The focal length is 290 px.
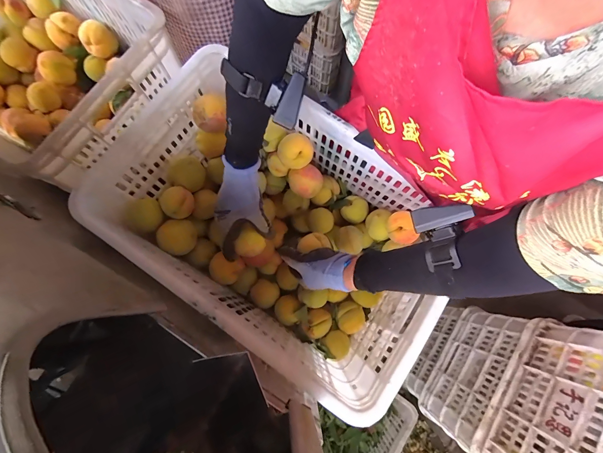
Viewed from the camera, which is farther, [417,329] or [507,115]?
[417,329]

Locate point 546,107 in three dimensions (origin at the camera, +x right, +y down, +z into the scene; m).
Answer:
(0.121, -0.059, 0.143)

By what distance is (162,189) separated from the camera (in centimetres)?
57.2

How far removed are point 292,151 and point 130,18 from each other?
41.9 centimetres

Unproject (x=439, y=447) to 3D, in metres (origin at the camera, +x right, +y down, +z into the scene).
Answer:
(0.593, 0.949, 1.238)

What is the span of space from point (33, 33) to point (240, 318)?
0.821 m

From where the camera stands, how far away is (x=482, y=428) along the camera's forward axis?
0.612 meters

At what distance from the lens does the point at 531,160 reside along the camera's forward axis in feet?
0.560

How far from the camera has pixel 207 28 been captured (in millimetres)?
533

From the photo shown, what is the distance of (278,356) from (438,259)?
24.7 centimetres

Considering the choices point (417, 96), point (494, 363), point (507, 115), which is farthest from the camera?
point (494, 363)

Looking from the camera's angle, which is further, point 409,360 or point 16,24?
point 16,24

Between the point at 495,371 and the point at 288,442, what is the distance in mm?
646

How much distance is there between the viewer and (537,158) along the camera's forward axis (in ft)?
0.555

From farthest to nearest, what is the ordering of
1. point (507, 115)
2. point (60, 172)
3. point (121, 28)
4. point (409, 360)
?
point (121, 28) > point (60, 172) > point (409, 360) > point (507, 115)

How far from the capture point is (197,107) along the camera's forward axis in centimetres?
48.8

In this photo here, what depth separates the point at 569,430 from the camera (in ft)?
1.559

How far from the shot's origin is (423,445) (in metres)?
1.239

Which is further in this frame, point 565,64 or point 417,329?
point 417,329

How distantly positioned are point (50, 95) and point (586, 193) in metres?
0.925

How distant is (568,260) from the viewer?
0.716ft

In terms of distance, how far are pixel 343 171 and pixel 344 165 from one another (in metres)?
0.026

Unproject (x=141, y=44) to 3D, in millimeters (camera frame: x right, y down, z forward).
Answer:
(-262, -298, 473)
